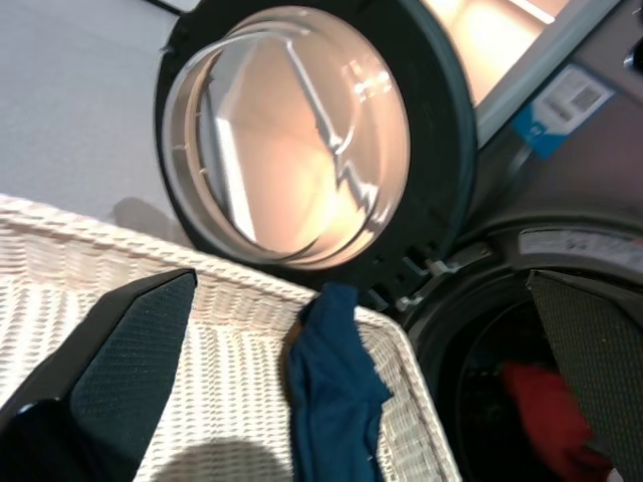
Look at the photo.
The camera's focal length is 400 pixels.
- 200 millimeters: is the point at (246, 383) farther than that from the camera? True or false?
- true
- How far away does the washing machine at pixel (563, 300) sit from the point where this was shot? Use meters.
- 0.095 meters.
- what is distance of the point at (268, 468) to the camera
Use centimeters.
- The point at (268, 468) sits about 31.3 centimeters away.
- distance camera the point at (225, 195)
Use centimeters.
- The depth is 46.3 centimeters.
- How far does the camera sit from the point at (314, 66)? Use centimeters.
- Somewhere near 38.6 centimeters.
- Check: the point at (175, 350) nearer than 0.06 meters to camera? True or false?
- false
